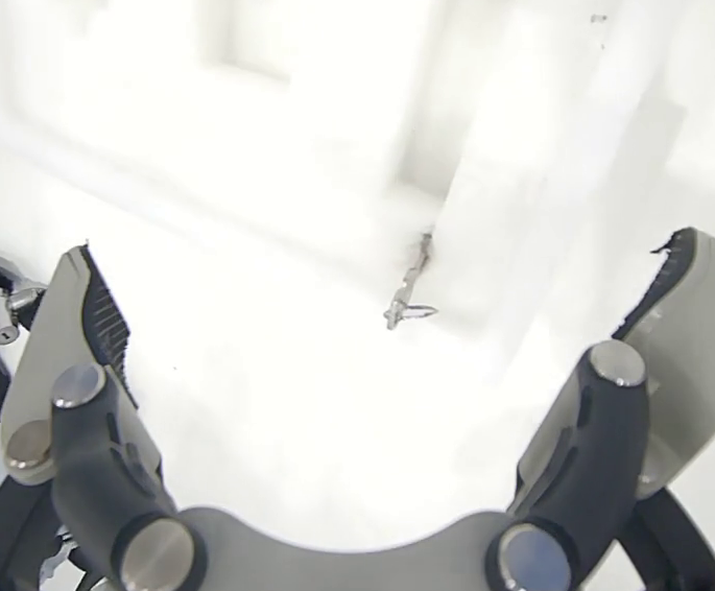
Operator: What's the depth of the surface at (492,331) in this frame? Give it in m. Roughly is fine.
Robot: 0.19 meters
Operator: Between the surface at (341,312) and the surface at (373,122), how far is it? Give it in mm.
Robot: 120 millimeters
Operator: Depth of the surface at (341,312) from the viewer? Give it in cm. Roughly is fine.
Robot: 27 centimeters
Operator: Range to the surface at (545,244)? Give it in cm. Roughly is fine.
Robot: 17 centimeters
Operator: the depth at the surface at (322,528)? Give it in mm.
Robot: 375 millimeters
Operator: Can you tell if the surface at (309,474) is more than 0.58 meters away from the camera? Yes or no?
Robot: no
